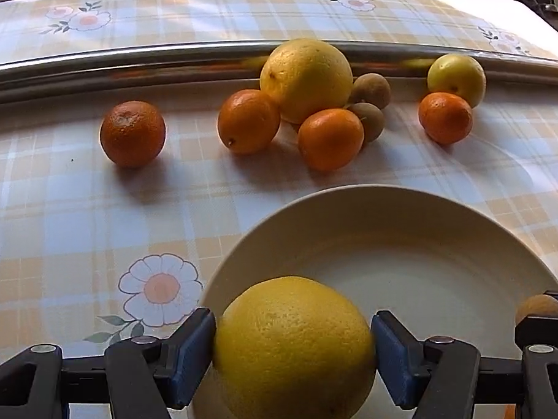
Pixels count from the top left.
1. Let's figure out how wide the small orange at (331, 134) is. Answer in a sentence.
The span of the small orange at (331, 134) from edge to edge is 4.0 centimeters.
2. For the log: distance between the large yellow citrus at (294, 348) and the small orange at (331, 134)? Answer in a sentence.
Taking depth into account, the large yellow citrus at (294, 348) and the small orange at (331, 134) are 15.7 centimeters apart.
3. Which is further off, the large yellow citrus at (294, 348) or the round cream ceramic plate at (413, 254)? Answer in a sentence.
Of the large yellow citrus at (294, 348) and the round cream ceramic plate at (413, 254), the one farther from the camera is the round cream ceramic plate.
4. How far off is the small orange at (331, 134) from whoever took this picture? Answer in a sentence.
The distance from the camera to the small orange at (331, 134) is 25.8 centimeters.
